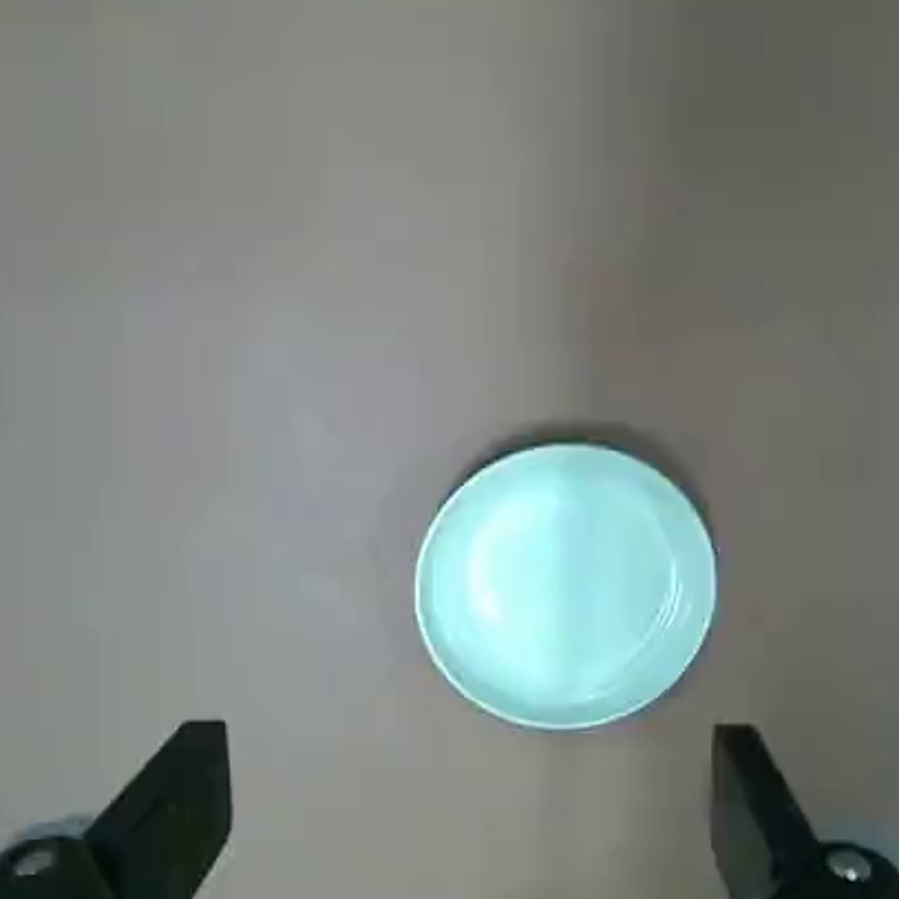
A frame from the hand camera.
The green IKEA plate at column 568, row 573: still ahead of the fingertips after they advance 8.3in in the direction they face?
Yep
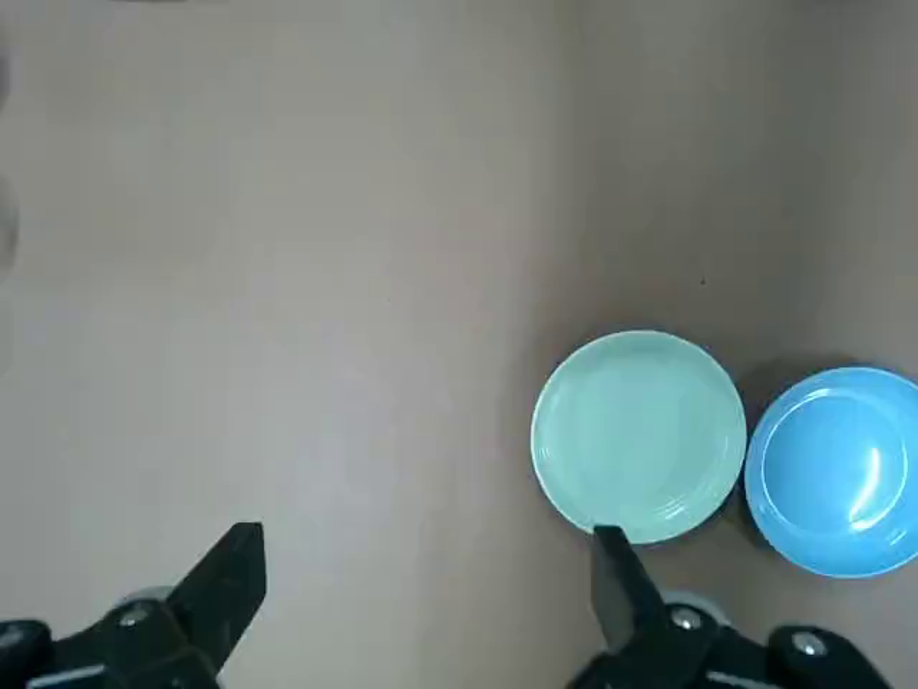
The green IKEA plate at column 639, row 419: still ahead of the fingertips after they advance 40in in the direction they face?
Nope
